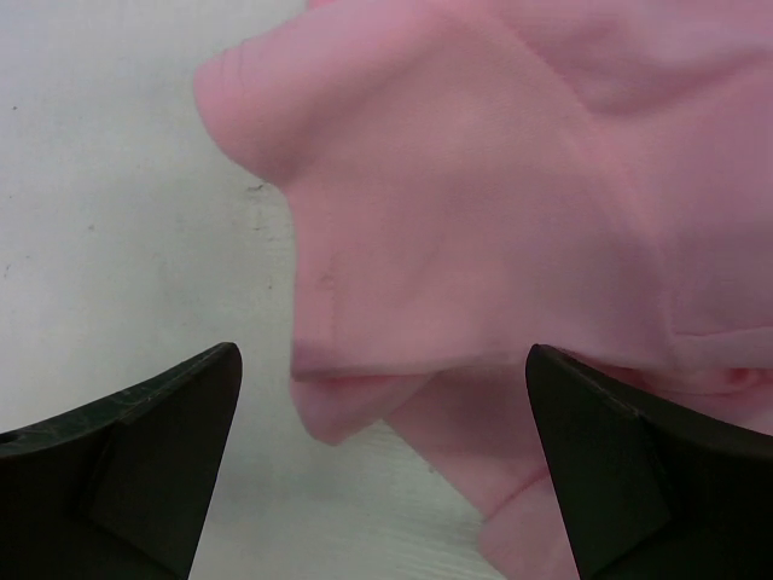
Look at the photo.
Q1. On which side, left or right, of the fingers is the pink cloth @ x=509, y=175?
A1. right

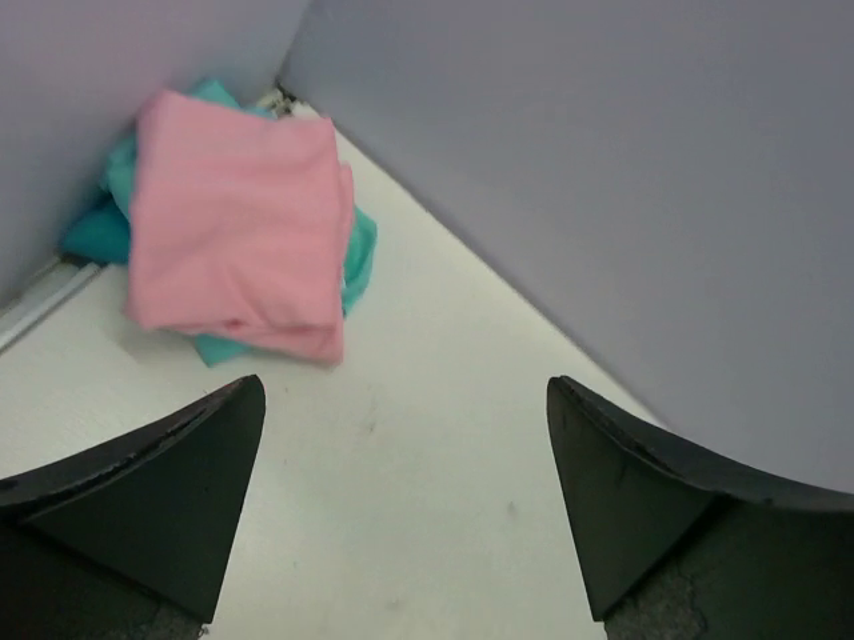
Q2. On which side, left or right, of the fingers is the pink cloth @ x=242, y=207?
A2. left

